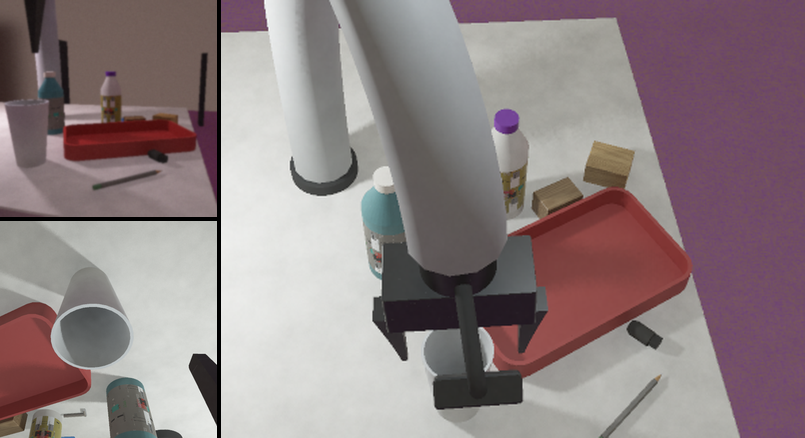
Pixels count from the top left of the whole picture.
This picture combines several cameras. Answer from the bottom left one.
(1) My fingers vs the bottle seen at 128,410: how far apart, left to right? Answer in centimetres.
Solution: right 7.0 centimetres
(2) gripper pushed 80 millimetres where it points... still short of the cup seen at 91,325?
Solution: yes
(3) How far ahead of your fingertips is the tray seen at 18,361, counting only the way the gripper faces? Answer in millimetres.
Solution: 195 millimetres
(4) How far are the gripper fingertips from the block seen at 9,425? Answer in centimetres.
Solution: 37.0 centimetres
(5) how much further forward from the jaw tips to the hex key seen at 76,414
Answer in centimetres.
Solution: 19.2 centimetres
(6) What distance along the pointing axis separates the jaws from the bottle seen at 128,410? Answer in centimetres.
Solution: 12.9 centimetres
